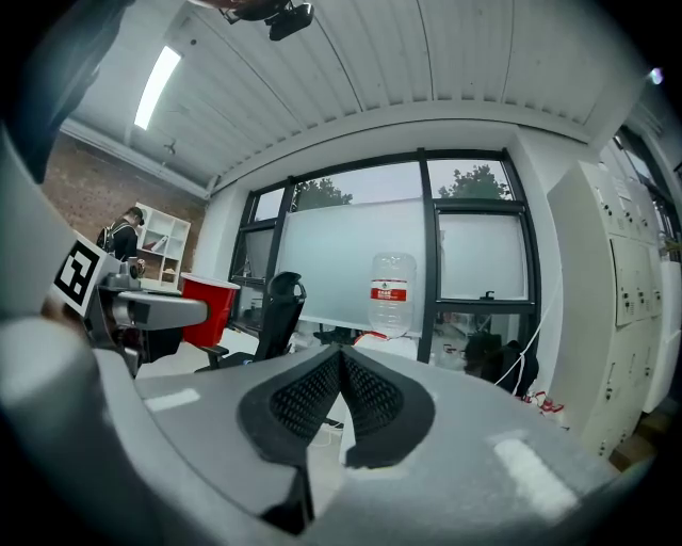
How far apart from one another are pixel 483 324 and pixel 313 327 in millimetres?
1493

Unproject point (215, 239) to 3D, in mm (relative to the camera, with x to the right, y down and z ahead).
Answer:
(-1770, -454, 1919)

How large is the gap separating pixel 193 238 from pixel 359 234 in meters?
2.722

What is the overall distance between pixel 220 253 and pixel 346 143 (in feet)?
6.701

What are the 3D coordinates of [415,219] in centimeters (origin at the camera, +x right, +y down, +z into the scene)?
(61.8, -44.1, 125.2)

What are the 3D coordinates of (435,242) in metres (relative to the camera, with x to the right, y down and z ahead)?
(0.709, -0.219, 1.110)

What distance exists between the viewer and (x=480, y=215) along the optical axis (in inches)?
40.04

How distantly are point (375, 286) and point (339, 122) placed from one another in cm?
164.5

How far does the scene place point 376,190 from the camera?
1432 mm

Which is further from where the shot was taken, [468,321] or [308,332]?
[308,332]

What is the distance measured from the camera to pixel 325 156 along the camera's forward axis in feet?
4.979

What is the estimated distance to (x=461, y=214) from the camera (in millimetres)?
1078

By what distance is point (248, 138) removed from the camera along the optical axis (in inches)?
56.99

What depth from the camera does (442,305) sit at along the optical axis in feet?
3.395

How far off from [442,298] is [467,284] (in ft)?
0.709

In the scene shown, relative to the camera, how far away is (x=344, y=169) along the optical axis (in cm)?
158.6

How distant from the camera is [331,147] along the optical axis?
1.406 meters

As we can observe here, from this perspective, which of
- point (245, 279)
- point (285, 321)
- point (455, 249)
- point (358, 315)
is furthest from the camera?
point (245, 279)

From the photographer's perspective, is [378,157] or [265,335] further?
[378,157]

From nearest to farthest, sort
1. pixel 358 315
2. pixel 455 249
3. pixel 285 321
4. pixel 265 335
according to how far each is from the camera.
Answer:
pixel 265 335 → pixel 285 321 → pixel 455 249 → pixel 358 315

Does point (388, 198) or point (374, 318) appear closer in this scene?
point (374, 318)

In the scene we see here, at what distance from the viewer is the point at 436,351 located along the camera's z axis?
3.556 feet

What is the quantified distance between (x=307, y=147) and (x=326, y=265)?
49.16 inches
